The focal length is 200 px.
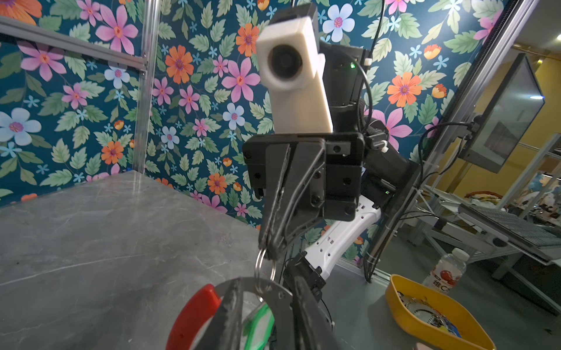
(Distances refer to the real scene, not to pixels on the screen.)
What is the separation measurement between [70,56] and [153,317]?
672 millimetres

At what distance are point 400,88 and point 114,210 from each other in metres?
0.919

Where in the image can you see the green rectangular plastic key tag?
(258, 329)

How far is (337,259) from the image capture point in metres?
0.437

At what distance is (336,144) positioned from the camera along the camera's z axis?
15.8cm

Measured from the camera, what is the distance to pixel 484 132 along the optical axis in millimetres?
435

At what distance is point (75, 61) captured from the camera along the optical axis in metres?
0.552

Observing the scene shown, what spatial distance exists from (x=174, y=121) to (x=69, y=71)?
30.9cm

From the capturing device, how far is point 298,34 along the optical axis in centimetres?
11.1

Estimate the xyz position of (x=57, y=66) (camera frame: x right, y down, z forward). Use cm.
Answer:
(-56.1, -27.7, 52.1)

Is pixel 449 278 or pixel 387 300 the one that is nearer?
pixel 387 300

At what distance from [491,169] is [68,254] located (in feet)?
3.616

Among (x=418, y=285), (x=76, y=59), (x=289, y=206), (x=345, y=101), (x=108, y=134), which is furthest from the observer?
(x=108, y=134)

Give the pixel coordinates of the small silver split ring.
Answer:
(256,268)

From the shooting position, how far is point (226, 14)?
0.638 metres

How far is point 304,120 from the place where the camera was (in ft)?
0.530

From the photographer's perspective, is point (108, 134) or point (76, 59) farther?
point (108, 134)

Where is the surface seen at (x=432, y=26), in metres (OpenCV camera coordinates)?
(0.434, -0.373, 0.518)

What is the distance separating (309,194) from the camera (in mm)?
155
